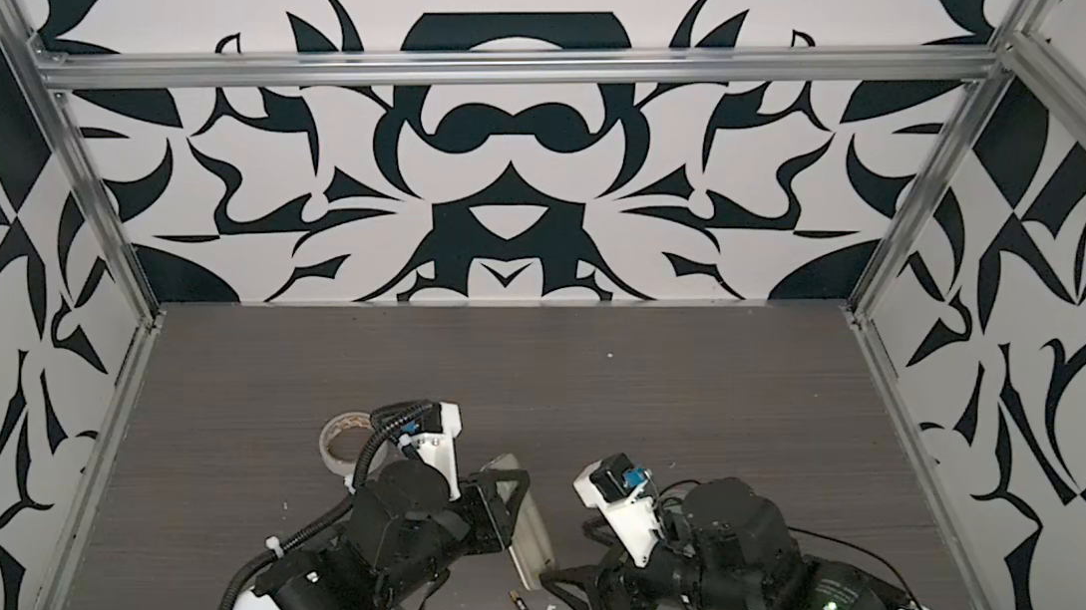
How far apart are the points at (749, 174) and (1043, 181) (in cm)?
34.9
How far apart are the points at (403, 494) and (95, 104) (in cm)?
76.8
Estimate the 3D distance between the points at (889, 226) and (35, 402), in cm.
124.8
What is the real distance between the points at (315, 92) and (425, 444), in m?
0.56
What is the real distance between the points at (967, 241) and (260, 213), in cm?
100.4
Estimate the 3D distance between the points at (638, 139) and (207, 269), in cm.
69.4
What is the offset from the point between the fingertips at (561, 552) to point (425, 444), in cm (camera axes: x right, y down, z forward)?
-13.0, -11.1, -6.0
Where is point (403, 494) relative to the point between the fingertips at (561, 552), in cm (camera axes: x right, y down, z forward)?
-13.8, -8.3, -17.8
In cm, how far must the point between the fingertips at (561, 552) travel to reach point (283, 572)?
28.9
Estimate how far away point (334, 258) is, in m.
1.21
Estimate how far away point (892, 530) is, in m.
0.99
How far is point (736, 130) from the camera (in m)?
1.04
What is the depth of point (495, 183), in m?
1.11
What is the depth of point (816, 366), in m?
1.19
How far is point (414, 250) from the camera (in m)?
1.19
